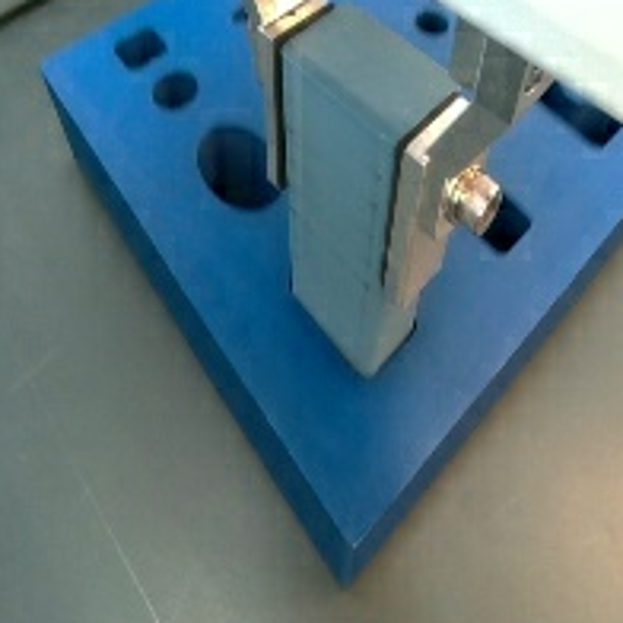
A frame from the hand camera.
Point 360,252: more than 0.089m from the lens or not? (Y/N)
Y
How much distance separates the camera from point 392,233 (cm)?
12.8cm
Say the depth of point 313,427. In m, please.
0.163m
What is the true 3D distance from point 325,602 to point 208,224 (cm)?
11.9cm
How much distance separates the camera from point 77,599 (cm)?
18.7cm
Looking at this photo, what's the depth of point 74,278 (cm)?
25.0cm
